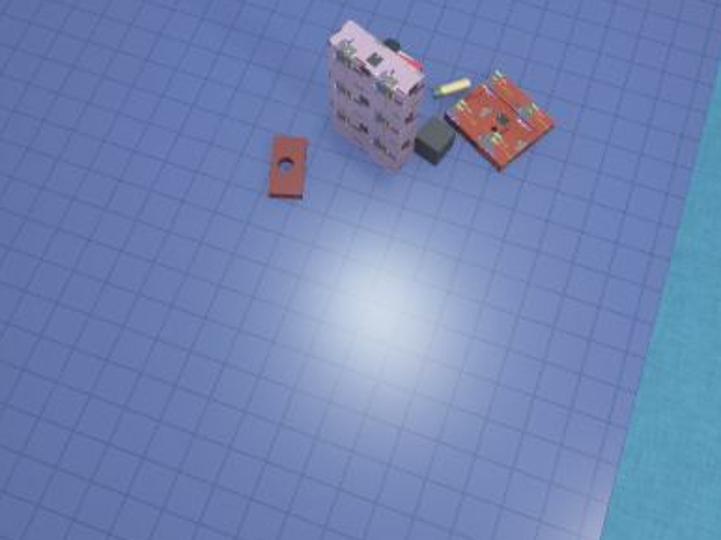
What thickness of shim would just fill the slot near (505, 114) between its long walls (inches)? 1.0
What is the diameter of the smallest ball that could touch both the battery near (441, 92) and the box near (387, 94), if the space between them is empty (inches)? 3.2
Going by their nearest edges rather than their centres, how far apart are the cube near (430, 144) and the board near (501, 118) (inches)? 0.7
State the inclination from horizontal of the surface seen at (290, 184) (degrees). 2
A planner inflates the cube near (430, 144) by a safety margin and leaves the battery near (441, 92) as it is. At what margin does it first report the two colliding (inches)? 1.7
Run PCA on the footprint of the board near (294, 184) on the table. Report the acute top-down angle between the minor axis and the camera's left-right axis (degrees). 1
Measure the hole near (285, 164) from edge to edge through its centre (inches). 0.8
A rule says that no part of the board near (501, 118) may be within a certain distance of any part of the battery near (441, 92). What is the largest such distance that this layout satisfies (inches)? 0.3
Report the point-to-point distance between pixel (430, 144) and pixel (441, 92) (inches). 3.8
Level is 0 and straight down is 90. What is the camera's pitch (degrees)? 69
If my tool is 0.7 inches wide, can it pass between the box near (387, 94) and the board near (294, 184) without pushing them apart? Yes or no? Yes.
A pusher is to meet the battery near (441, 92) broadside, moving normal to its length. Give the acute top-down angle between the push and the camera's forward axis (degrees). 19
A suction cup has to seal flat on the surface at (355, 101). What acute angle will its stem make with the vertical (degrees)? 90
